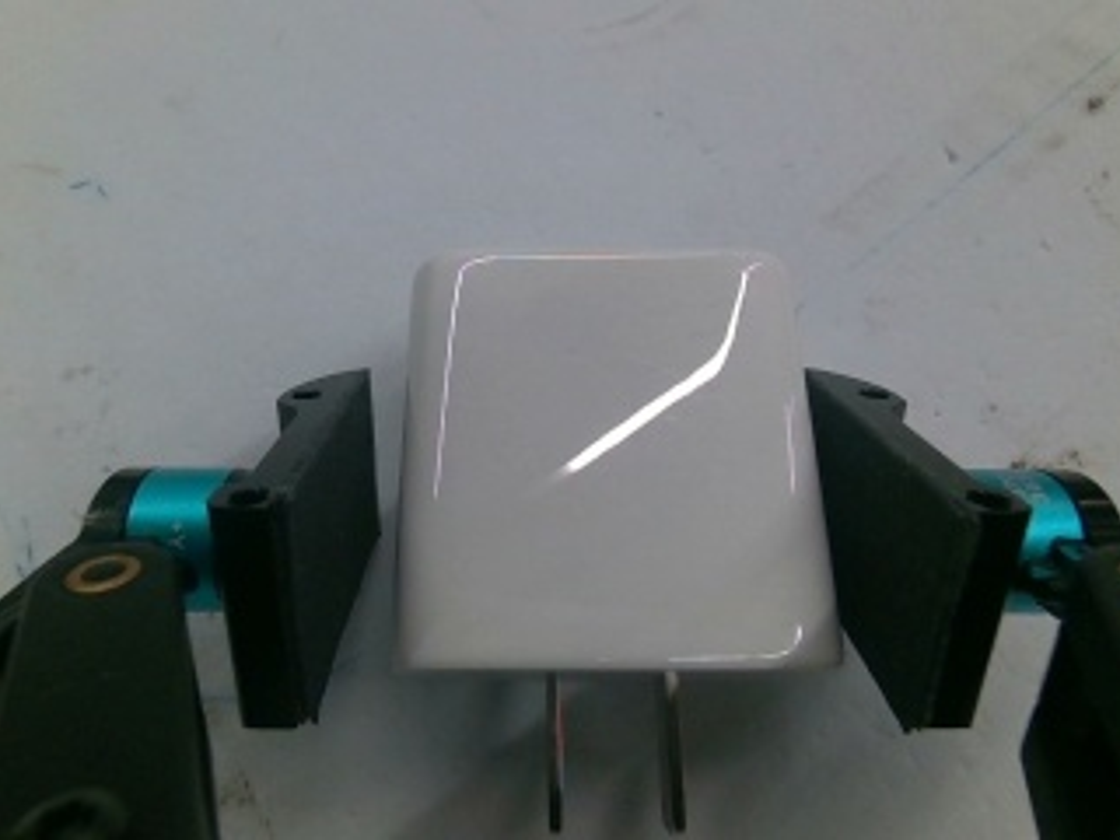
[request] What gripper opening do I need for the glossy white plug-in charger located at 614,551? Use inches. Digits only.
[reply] 1.6
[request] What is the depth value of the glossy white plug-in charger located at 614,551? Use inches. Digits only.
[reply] 2.8
